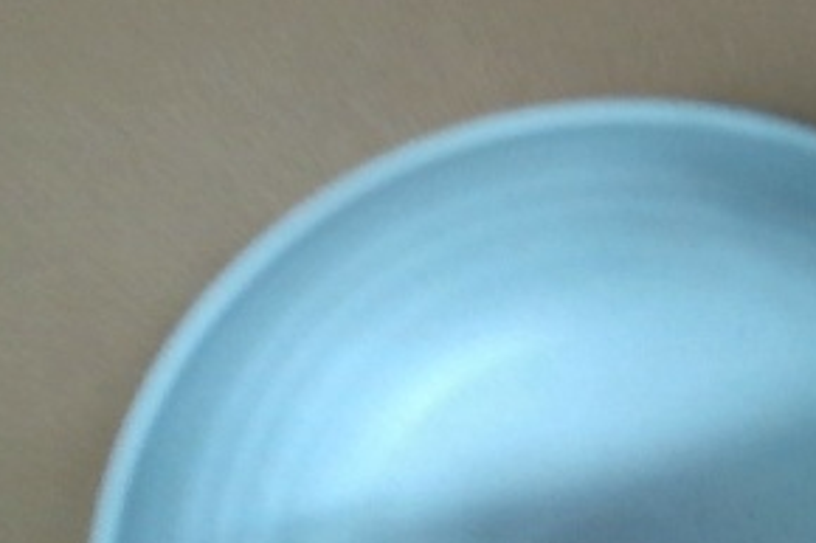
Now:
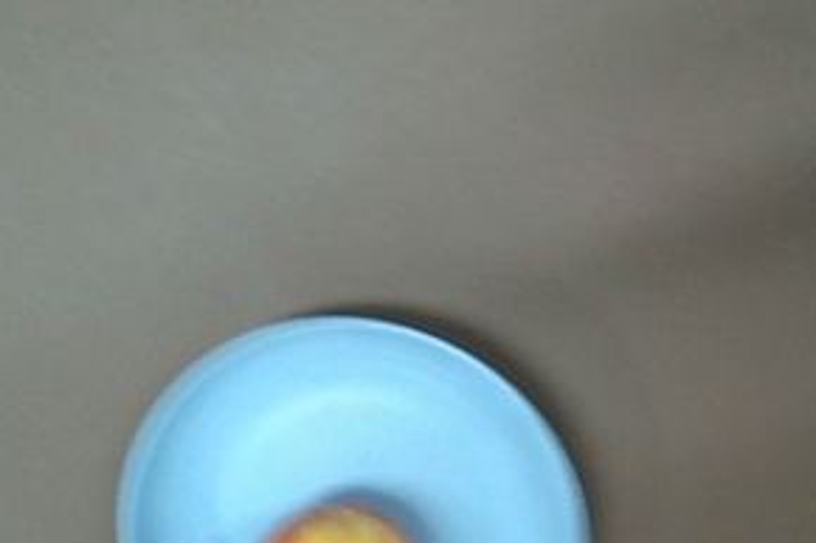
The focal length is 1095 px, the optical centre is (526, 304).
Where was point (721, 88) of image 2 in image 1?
out of view
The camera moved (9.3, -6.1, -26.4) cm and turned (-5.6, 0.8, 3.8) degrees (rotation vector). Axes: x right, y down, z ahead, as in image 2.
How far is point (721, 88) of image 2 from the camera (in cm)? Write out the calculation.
Same point in image 1: out of view, so can't triangulate
Depth by eye ≈ 45.0 cm
